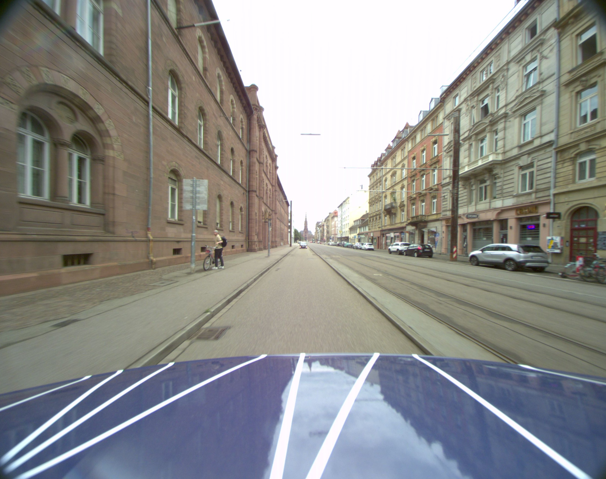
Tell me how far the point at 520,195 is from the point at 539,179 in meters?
1.52

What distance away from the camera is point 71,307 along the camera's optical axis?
15.7 ft

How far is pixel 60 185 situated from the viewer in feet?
21.2

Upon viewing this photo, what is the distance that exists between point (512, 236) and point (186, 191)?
2287 cm

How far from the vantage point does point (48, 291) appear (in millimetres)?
5688

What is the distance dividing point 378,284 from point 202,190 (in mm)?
7812

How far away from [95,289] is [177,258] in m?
5.35

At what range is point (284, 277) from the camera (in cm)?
1016

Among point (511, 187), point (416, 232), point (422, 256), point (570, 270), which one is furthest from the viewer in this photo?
point (416, 232)

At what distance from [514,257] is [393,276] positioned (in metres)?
8.22

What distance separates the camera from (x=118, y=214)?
813 cm

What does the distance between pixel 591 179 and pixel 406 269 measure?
39.8 ft

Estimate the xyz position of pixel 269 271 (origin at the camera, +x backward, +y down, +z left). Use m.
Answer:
(-12.24, 1.80, 1.89)

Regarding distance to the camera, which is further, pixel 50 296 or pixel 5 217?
pixel 50 296

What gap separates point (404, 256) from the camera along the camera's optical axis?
24.7m

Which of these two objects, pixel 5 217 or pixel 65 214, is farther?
pixel 65 214

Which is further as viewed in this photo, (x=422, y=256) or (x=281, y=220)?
(x=281, y=220)

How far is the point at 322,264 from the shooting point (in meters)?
15.0

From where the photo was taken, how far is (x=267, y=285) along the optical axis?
27.2 ft

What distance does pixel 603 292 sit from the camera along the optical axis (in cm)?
754

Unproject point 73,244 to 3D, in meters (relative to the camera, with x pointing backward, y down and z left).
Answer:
(-6.40, 0.15, 6.73)

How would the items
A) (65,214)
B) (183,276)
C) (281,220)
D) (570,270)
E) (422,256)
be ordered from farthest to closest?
(281,220), (422,256), (570,270), (183,276), (65,214)

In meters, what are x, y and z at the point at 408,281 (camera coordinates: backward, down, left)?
(-8.43, 1.64, -4.06)
